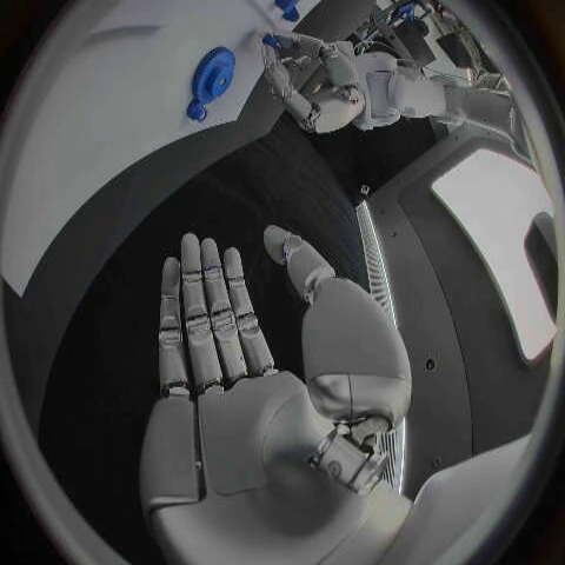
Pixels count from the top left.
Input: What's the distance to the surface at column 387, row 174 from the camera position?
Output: 2.26 meters
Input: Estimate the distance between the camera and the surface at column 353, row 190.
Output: 2.67 meters
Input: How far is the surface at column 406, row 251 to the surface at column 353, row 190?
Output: 1.50 meters
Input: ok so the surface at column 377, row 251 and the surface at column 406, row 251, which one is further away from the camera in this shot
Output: The surface at column 377, row 251
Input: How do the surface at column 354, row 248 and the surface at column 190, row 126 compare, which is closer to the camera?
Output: The surface at column 190, row 126
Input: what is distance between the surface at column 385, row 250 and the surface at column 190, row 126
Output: 2.46 meters
